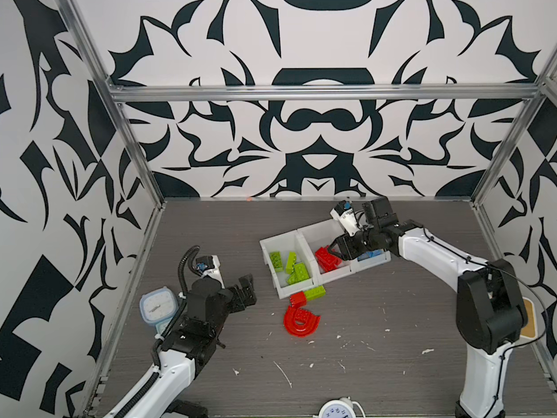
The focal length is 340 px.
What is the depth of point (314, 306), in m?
0.97
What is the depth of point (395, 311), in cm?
95.5
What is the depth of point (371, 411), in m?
0.80
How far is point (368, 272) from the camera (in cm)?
102.9
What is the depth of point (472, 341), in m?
0.56
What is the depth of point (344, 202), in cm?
87.1
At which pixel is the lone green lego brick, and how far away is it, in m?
(275, 256), 1.044 m
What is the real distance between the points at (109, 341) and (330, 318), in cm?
62.6
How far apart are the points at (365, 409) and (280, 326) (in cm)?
29.7
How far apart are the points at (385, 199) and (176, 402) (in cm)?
62.4
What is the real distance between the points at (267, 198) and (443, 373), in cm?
81.8
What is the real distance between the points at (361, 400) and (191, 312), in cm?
46.4
